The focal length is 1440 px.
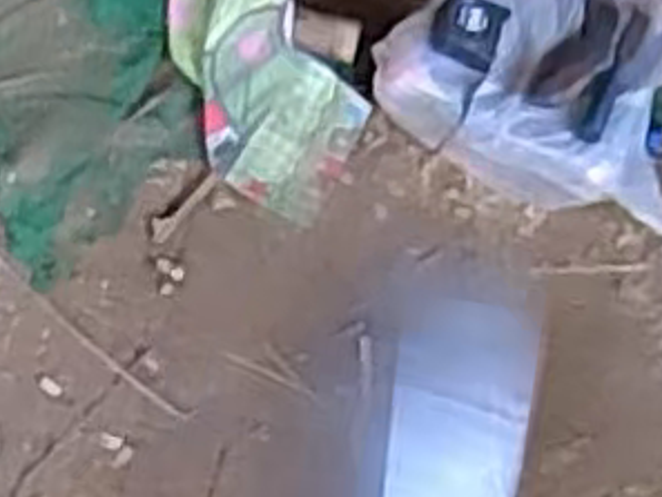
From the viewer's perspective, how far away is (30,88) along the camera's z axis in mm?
1612

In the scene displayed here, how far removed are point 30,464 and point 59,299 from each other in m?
0.18

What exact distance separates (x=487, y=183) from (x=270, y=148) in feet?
0.84

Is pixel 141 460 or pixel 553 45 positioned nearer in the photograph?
pixel 141 460

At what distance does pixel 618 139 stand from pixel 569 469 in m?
0.37

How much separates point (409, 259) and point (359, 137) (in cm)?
15.5

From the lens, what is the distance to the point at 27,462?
1.45 meters

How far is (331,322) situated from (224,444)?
19.5cm

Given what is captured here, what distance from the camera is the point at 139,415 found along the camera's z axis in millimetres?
1492

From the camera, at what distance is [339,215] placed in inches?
65.53

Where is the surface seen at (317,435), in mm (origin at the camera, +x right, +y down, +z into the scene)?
(-15, 194, 1522)

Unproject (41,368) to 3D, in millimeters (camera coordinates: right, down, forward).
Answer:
(-302, 126, 1493)

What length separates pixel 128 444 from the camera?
1.48 metres

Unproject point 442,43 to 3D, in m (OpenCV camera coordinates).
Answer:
(0.127, -0.236, 1.679)

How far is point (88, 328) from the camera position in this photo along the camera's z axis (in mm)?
1526

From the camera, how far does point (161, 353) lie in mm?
1530

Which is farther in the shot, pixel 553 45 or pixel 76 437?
pixel 553 45

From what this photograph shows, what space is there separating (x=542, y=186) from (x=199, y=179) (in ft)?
1.28

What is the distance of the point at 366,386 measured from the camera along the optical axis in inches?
61.53

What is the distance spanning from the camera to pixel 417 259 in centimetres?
165.9
